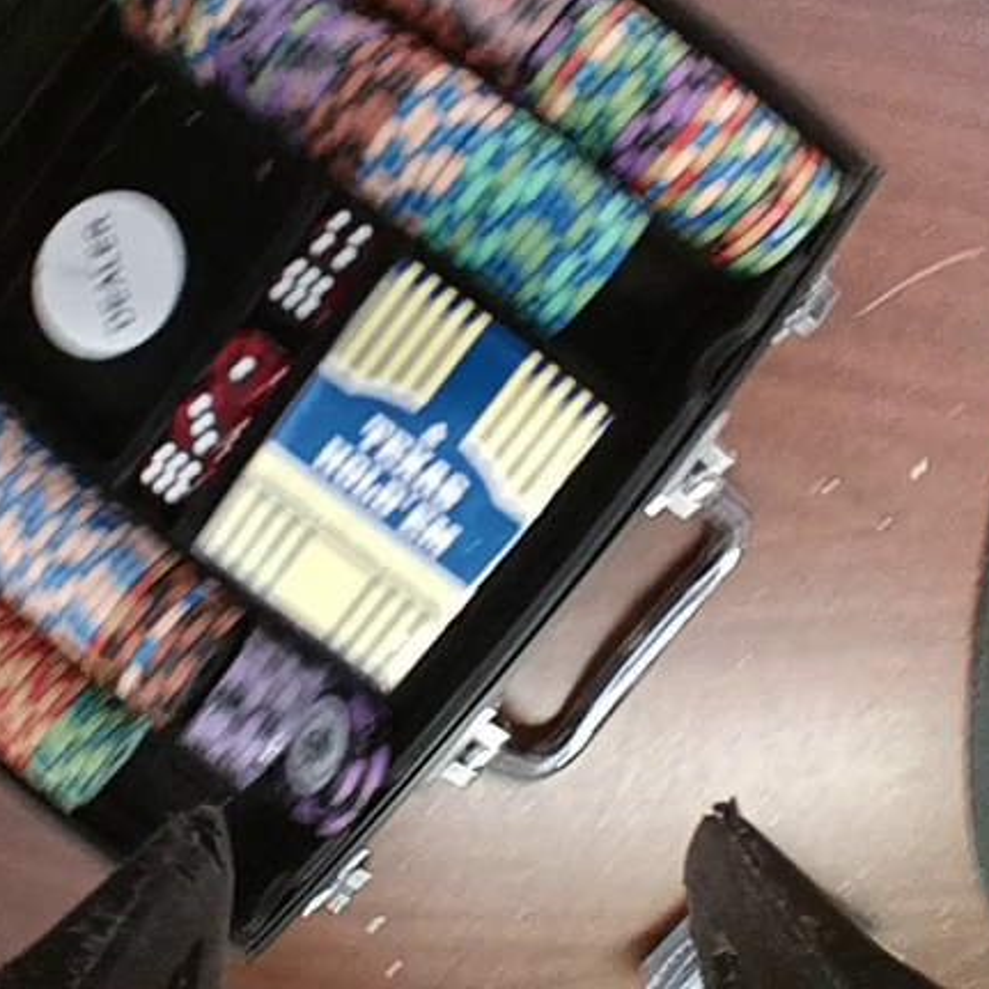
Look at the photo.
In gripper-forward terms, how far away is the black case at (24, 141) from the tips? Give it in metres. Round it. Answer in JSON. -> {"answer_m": 0.13}
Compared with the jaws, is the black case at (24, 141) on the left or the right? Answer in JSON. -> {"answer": "left"}
